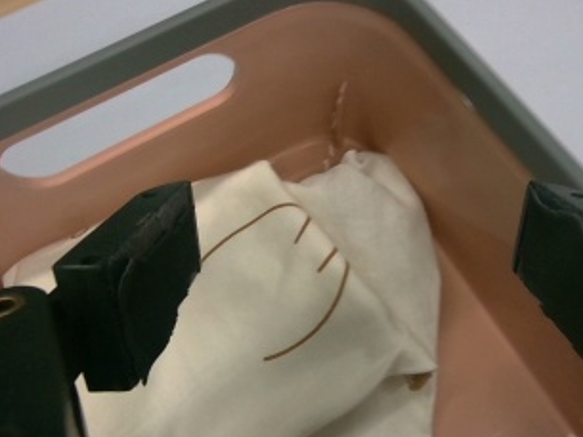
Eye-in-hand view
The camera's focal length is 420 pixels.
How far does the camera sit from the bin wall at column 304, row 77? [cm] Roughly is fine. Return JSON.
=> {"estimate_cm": 17}
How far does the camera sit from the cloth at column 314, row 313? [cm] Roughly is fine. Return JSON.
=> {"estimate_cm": 15}
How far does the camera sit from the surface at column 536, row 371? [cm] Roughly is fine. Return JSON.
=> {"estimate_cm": 16}
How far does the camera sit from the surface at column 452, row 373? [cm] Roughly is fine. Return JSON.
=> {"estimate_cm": 16}
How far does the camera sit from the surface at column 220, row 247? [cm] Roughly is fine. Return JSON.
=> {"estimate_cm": 16}
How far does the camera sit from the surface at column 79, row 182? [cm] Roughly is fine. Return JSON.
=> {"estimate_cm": 17}
